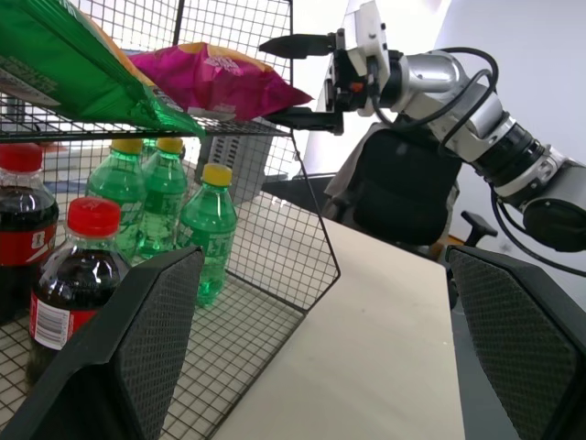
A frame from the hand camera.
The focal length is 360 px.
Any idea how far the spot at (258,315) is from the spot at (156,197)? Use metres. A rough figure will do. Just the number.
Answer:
0.18
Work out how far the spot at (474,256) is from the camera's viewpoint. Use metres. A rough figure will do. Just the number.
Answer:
0.09
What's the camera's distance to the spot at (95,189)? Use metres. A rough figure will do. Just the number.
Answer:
0.35
